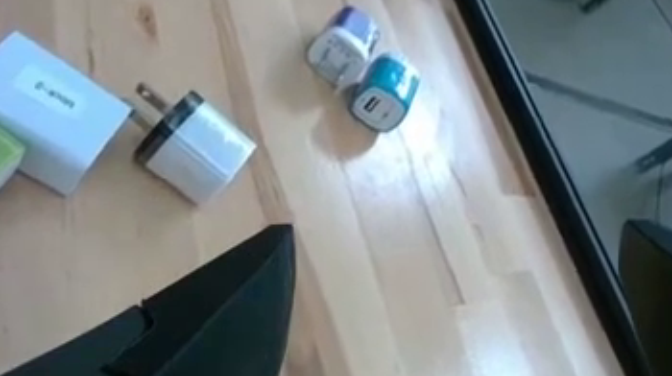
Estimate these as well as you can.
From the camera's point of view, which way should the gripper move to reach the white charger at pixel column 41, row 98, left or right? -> left
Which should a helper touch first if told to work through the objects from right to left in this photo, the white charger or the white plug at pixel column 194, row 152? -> the white plug
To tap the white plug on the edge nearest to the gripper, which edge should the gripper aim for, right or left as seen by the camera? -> right
